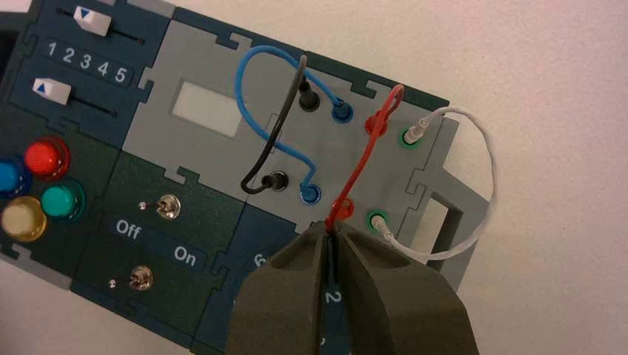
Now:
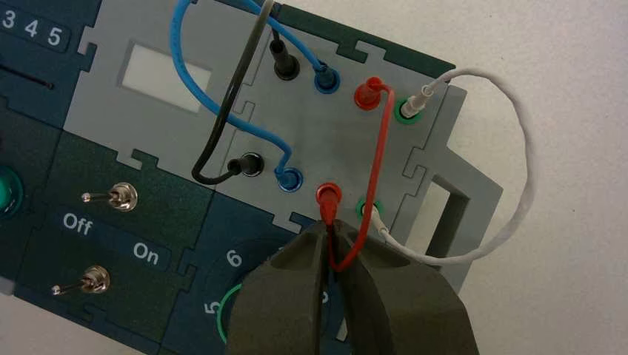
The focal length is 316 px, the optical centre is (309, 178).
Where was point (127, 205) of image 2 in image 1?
[171, 214]
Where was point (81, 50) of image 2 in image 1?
[140, 86]
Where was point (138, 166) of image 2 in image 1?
[182, 181]
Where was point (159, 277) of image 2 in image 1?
[195, 277]
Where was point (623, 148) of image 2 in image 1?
[607, 172]
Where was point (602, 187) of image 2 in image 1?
[589, 208]
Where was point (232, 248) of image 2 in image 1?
[259, 253]
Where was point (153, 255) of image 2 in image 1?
[191, 257]
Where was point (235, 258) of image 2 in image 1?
[261, 261]
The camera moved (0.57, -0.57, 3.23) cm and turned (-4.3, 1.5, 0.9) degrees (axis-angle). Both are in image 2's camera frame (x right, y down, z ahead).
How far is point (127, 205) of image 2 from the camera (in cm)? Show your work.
In image 1: (171, 214)
Lens distortion: small
Without the rotation = (171, 214) rotated by (4.3, -1.5, -0.9) degrees = (162, 193)
Parallax in x = 162 − 127 = 35 px
Pixels from centre = 162 − 309 = -147 px
Depth = (focal length × move right − pixels from centre × move ahead) ÷ parallax = (316 × 0.57 − (-147) × 3.23) ÷ 35 = (180.12 − (-474.81)) ÷ 35 = 654.93 ÷ 35 = 18.7 cm
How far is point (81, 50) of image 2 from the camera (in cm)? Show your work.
In image 1: (140, 86)
Lens distortion: small
Without the rotation = (140, 86) rotated by (4.3, -1.5, -0.9) degrees = (123, 61)
Parallax in x = 123 − 81 = 42 px
Pixels from centre = 123 − 309 = -186 px
Depth = (focal length × move right − pixels from centre × move ahead) ÷ parallax = (316 × 0.57 − (-186) × 3.23) ÷ 42 = (180.12 − (-600.78)) ÷ 42 = 780.9 ÷ 42 = 18.6 cm
